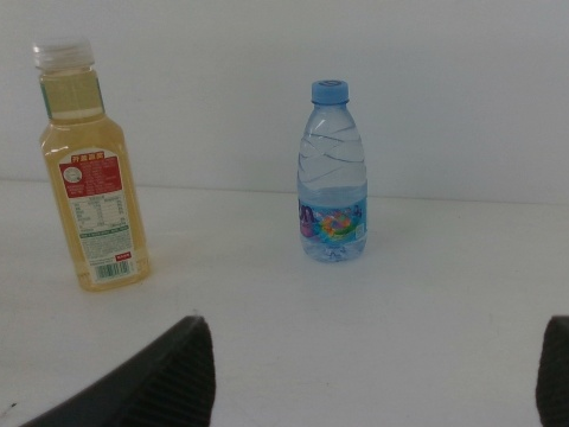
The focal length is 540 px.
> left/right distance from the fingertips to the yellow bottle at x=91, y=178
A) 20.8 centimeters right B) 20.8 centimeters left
B)
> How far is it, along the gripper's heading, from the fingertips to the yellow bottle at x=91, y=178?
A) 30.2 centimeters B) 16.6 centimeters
A)
